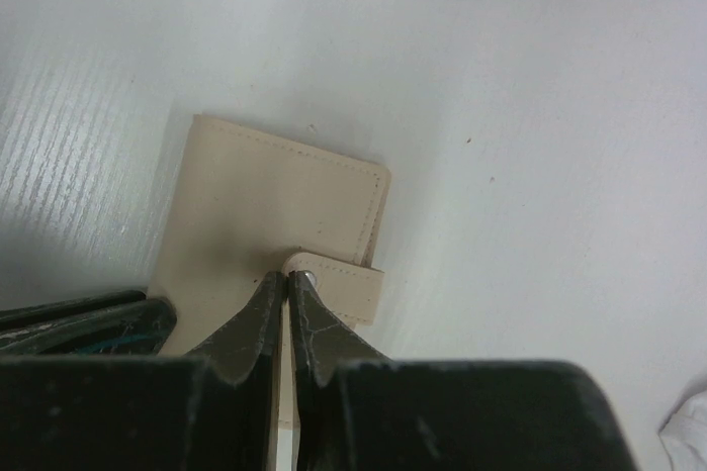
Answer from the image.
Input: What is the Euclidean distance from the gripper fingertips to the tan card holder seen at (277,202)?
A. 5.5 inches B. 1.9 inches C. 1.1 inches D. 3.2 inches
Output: C. 1.1 inches
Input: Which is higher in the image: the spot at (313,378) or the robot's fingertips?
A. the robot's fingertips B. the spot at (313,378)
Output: A. the robot's fingertips
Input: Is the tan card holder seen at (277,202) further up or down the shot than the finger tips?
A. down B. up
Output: B. up
